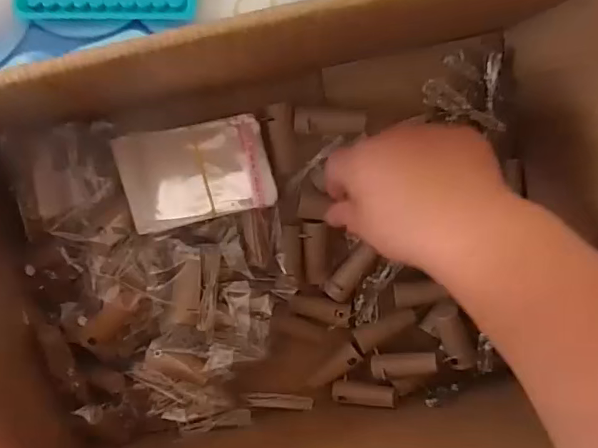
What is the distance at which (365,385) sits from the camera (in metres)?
0.394

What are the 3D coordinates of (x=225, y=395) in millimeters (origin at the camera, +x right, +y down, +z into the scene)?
(-63, 146, 397)

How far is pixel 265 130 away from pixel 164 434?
25.6cm

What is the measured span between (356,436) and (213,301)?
148mm

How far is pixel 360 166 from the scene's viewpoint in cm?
29.2

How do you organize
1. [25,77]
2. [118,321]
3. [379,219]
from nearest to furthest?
[25,77] < [379,219] < [118,321]

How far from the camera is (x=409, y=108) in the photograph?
1.234ft

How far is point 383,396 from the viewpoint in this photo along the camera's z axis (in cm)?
38.6

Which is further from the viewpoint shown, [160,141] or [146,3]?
[146,3]

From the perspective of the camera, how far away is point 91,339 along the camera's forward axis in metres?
0.325

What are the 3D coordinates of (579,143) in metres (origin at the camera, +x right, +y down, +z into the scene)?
(0.167, -0.045, 0.329)

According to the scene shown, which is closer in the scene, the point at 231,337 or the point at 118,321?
the point at 118,321

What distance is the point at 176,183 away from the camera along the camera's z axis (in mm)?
338

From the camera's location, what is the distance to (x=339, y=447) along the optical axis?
348 mm

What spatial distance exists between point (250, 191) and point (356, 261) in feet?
0.322

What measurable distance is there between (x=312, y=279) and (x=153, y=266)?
0.410 ft

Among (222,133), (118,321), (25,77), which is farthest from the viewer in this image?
(222,133)

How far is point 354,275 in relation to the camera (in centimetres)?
38.3

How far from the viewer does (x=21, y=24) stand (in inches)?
14.54

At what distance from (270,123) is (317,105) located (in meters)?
0.041

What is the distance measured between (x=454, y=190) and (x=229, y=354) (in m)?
0.187

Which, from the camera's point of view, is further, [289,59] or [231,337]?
[231,337]

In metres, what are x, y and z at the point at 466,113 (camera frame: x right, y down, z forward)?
(0.112, -0.072, 0.368)
